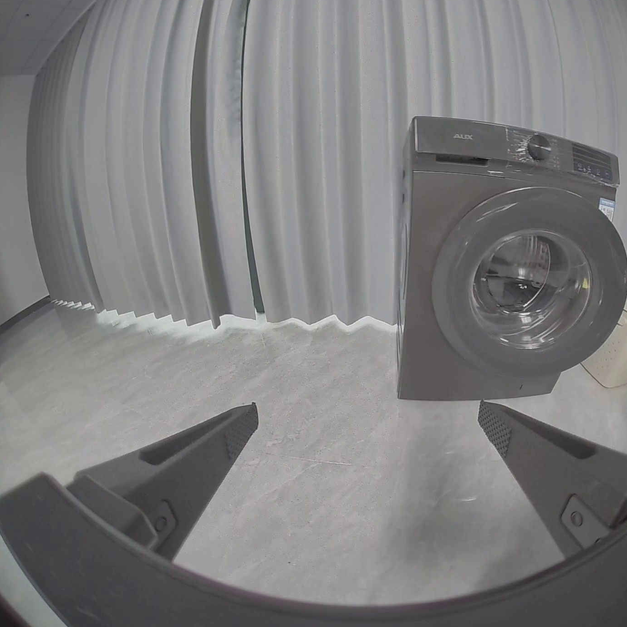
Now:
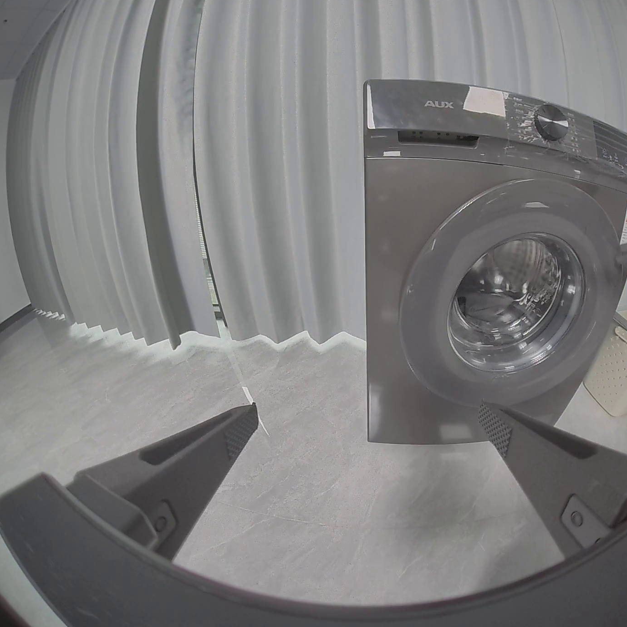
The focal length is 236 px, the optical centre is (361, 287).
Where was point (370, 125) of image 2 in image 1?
[417, 149]
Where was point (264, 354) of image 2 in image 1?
[298, 334]
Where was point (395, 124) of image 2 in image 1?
[434, 149]
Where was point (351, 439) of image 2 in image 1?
[383, 398]
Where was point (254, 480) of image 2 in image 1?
[301, 433]
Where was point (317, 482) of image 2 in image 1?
[357, 432]
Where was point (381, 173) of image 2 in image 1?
[421, 183]
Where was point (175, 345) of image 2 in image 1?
[216, 325]
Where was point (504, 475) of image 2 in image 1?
hidden
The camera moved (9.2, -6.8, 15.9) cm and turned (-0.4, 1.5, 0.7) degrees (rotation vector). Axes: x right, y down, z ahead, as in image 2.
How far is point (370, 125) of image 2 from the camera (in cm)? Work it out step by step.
Match in image 1: (417, 149)
Lens distortion: too large to triangulate
Depth by eye: about 29.6 cm
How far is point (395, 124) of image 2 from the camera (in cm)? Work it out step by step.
Match in image 1: (434, 149)
Lens distortion: too large to triangulate
Depth by eye: about 29.3 cm
